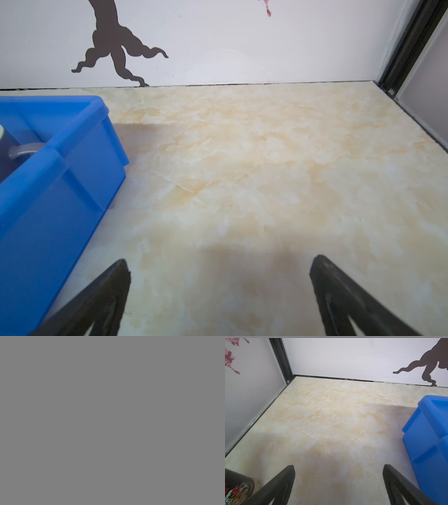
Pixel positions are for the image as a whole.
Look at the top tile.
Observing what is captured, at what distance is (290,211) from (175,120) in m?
0.233

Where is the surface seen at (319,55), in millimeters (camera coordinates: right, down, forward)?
(205, -228, 399)

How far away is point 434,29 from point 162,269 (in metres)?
0.538

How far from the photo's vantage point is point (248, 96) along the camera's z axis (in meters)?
0.368

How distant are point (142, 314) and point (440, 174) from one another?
0.335m

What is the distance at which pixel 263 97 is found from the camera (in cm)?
36.0

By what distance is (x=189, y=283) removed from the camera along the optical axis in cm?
16.3

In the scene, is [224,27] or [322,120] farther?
[224,27]

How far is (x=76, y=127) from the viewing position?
15.3 cm

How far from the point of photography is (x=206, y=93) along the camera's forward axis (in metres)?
0.386

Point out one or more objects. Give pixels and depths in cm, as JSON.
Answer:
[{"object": "bin", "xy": [46, 163], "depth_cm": 12.6}]

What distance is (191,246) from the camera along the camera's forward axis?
0.183 metres

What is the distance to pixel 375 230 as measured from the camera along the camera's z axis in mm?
184

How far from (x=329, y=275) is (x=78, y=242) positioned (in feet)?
0.674

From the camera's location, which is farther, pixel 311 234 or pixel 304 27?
pixel 304 27

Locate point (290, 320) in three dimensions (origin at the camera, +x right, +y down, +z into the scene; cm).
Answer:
(4.8, 10.5, 14.4)

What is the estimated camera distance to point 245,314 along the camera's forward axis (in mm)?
148

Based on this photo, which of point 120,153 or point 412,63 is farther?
point 412,63
